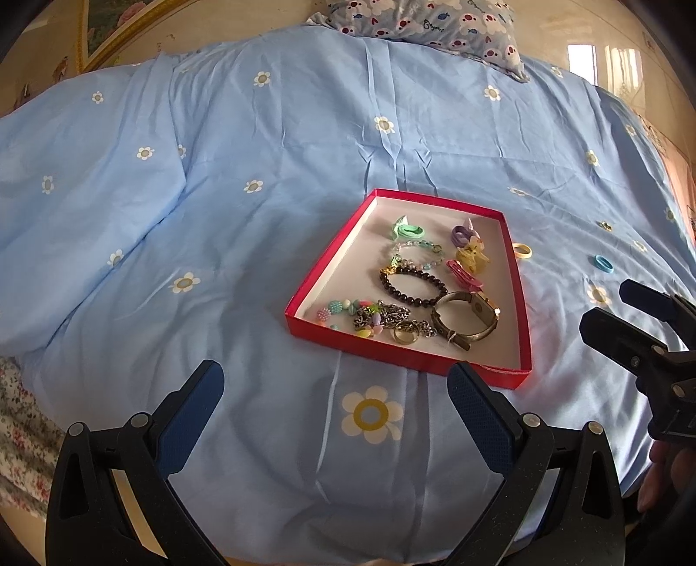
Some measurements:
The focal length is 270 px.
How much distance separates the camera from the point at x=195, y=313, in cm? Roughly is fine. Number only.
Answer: 30
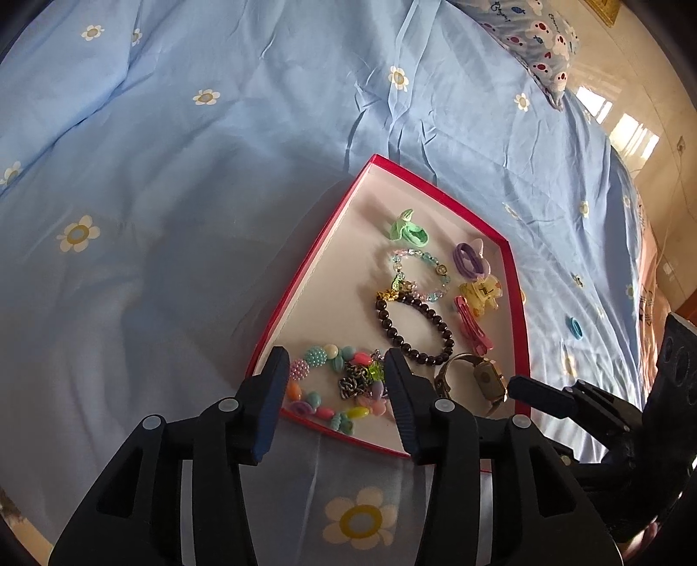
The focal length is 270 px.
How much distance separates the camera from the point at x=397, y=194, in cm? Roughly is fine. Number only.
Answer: 30
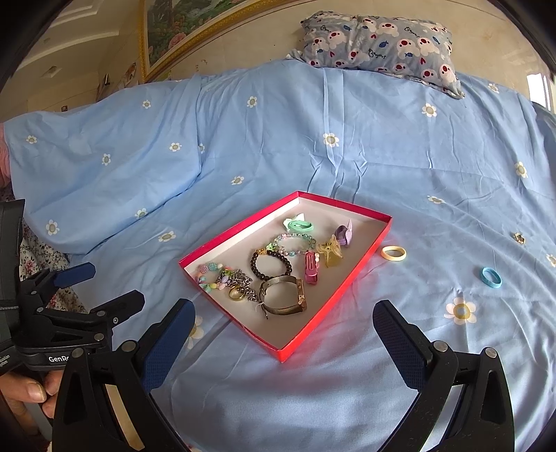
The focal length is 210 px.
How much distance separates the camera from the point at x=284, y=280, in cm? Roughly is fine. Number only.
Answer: 27
